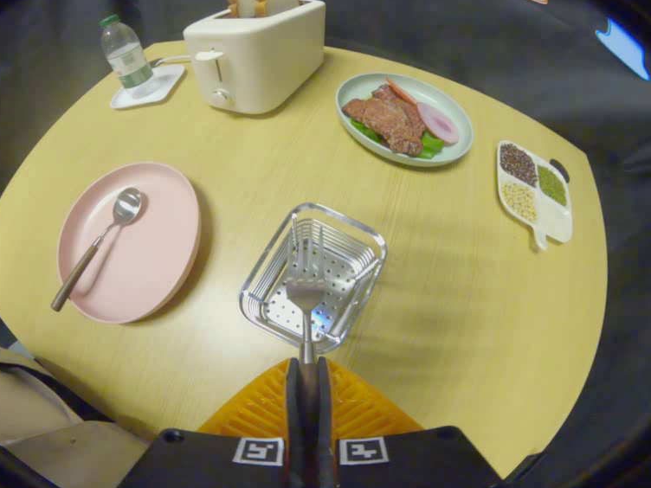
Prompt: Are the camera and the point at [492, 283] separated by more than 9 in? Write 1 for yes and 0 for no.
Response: 1

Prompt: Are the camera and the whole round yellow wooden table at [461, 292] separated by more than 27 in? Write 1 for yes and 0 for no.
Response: 0

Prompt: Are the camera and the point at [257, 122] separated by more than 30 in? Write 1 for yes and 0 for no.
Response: 0

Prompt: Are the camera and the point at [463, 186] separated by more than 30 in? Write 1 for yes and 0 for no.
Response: 0

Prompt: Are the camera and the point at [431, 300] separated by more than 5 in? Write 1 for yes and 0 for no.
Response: 1

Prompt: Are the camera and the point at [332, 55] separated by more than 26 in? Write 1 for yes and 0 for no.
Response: 0

